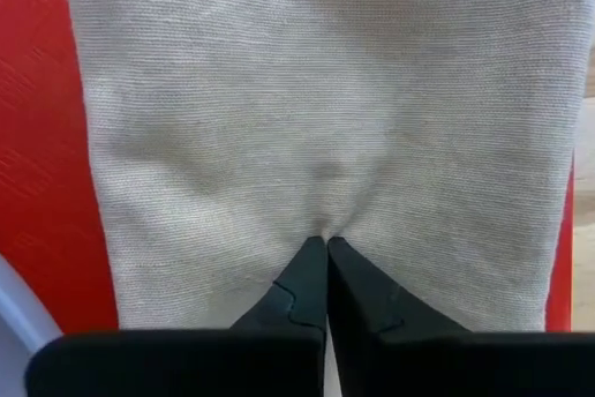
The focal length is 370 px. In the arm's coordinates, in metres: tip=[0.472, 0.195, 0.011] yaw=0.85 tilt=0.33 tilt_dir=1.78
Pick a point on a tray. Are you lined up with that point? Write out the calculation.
Tray: at (2, 109)
Where the gripper would land: (328, 257)
Offset right in the image ~ -0.084 m
Offset up in the image ~ 0.041 m
Image right, in the arm's axes = (cos(yaw), sin(yaw)) = (cos(0.85), sin(0.85)) = (0.660, 0.751)
Image up, in the arm's axes = (-sin(yaw), cos(yaw)) = (-0.751, 0.660)
Move = offset right * image right + offset up * image up = -0.084 * (0.660, 0.751) + 0.041 * (-0.751, 0.660) = (-0.086, -0.036) m
Target = tip + move = (0.472, 0.195) + (-0.086, -0.036) = (0.386, 0.159) m
Distance to move = sqrt((-0.086)**2 + (-0.036)**2) = 0.093 m
Lined up (within 0.02 m)? 0.093 >= 0.02, so no
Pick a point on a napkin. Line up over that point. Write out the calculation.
Napkin: at (325, 109)
Where the gripper would land: (328, 257)
Offset right in the image ~ -0.003 m
Offset up in the image ~ 0.043 m
Image right, in the arm's axes = (cos(yaw), sin(yaw)) = (cos(0.85), sin(0.85)) = (0.660, 0.751)
Image up, in the arm's axes = (-sin(yaw), cos(yaw)) = (-0.751, 0.660)
Move = offset right * image right + offset up * image up = -0.003 * (0.660, 0.751) + 0.043 * (-0.751, 0.660) = (-0.034, 0.026) m
Target = tip + move = (0.472, 0.195) + (-0.034, 0.026) = (0.438, 0.221) m
Distance to move = sqrt((-0.034)**2 + 0.026**2) = 0.043 m
Already lined up (within 0.02 m)? 0.043 >= 0.02, so no
